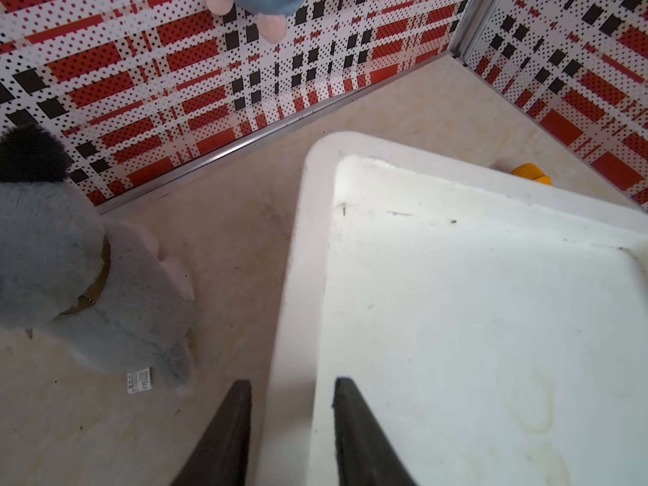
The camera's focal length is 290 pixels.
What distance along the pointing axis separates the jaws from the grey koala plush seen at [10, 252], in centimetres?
Approx. 9.8 centimetres
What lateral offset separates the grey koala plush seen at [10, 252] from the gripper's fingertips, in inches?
Left by 7.1 inches
